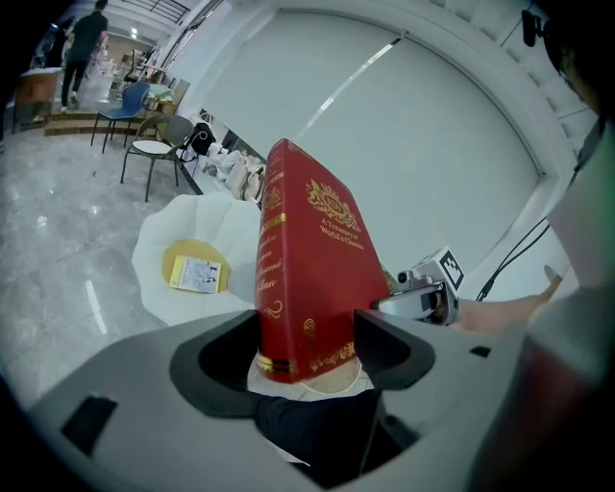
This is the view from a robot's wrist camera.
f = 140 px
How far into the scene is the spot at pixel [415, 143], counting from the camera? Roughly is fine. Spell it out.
Seven hundred thirty-eight millimetres
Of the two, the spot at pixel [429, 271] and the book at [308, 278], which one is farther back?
The spot at pixel [429, 271]
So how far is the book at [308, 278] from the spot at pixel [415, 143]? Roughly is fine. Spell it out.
One thousand two hundred nineteen millimetres
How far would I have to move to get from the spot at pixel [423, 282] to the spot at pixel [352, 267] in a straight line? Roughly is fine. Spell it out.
One hundred sixty-one millimetres
